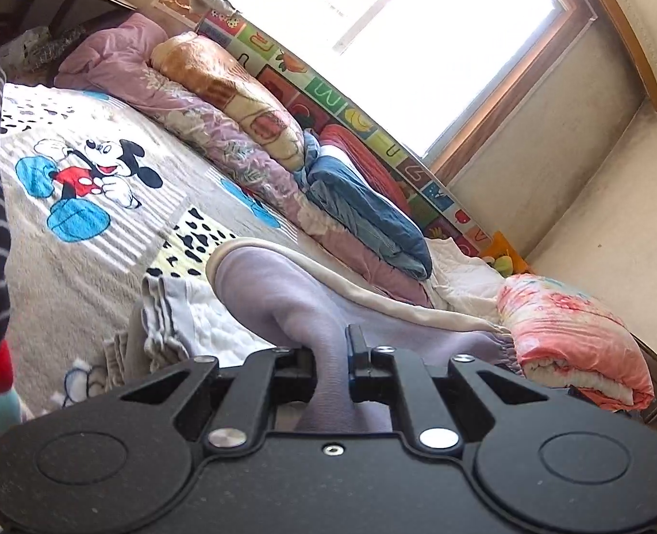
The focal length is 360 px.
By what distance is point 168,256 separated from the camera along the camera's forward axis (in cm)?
49.1

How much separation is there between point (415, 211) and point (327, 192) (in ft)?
2.28

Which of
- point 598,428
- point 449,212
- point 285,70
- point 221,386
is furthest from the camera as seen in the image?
point 449,212

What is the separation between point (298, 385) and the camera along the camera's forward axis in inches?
4.20

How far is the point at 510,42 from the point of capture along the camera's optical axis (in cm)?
137.2

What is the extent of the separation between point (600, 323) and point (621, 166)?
1.29 meters

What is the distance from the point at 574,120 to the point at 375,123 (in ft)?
3.86

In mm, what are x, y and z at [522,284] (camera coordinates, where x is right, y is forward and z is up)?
(686, 1140, -70)

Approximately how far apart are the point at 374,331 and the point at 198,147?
2.929ft

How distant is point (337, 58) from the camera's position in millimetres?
1338

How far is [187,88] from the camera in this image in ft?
2.94

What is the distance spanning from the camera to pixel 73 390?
235 millimetres

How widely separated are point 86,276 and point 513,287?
125.2 cm

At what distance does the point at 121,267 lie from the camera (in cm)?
39.4

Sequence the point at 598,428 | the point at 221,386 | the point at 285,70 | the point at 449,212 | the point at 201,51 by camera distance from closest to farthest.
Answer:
the point at 598,428 → the point at 221,386 → the point at 201,51 → the point at 285,70 → the point at 449,212

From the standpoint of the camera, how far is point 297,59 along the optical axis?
120.5 centimetres

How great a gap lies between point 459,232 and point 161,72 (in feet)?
4.79

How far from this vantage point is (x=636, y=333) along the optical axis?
107.8 cm

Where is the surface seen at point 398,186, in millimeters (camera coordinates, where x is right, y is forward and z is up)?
(303, 1511, 348)

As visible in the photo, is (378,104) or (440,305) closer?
(440,305)

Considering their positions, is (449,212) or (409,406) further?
(449,212)

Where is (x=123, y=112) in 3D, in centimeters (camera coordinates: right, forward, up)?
(-51.2, 72.4, 37.7)

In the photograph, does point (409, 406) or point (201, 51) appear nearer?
point (409, 406)
